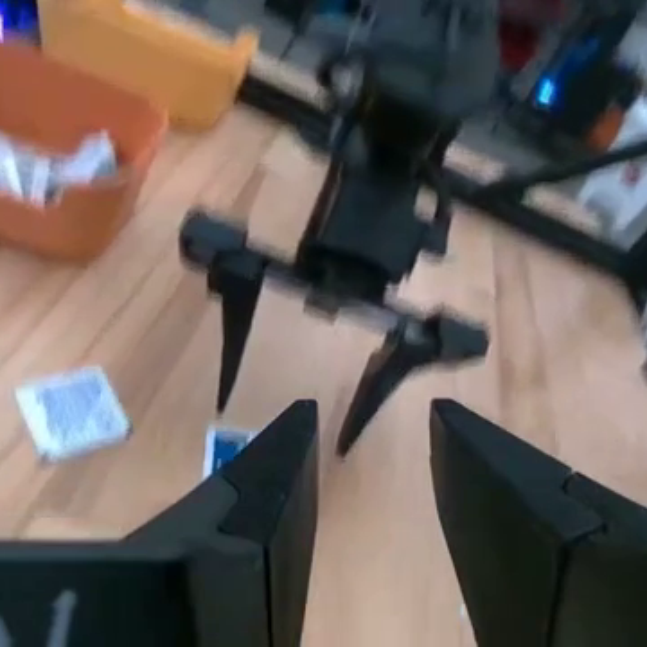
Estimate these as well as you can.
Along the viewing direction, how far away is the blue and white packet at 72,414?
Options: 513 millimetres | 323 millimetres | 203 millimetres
323 millimetres
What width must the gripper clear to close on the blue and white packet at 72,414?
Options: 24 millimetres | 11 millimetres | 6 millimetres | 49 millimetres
49 millimetres
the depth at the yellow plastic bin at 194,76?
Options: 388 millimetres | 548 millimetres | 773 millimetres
548 millimetres
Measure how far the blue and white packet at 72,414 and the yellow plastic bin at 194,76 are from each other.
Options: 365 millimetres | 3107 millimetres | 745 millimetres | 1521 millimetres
365 millimetres
